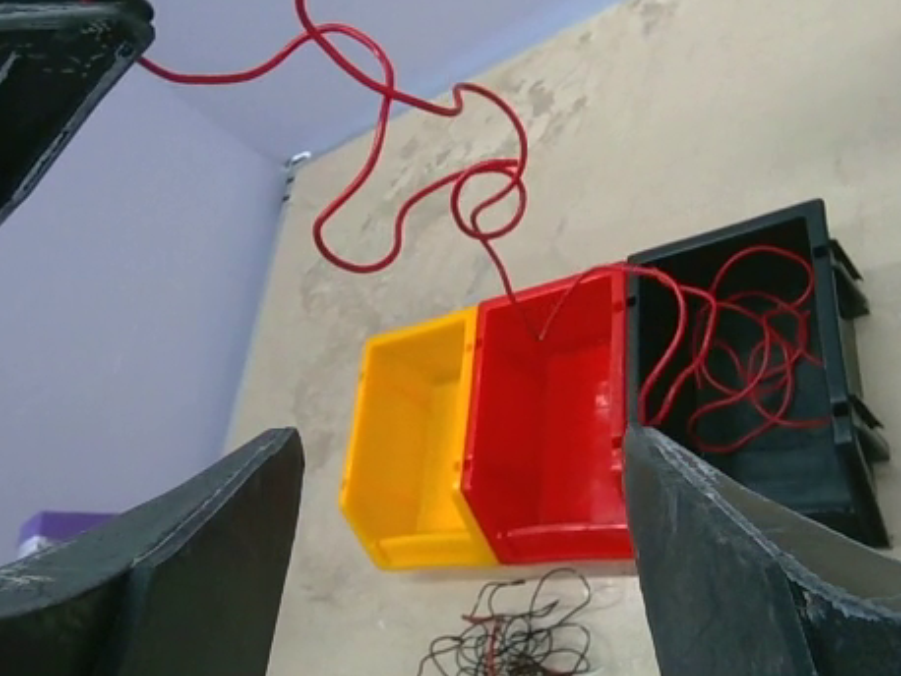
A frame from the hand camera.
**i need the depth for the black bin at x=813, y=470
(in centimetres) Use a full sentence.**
Along the camera's viewing axis, the black bin at x=813, y=470 is 44.0 centimetres out.

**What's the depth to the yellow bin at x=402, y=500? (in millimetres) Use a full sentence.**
The distance from the camera to the yellow bin at x=402, y=500 is 620 millimetres.

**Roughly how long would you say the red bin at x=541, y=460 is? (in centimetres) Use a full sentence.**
End to end, the red bin at x=541, y=460 spans about 18.2 centimetres.

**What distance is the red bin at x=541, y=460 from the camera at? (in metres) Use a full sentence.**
Looking through the camera, the red bin at x=541, y=460 is about 0.567 metres away.

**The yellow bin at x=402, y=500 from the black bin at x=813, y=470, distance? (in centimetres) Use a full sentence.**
The black bin at x=813, y=470 lies at a distance from the yellow bin at x=402, y=500 of about 31.1 centimetres.

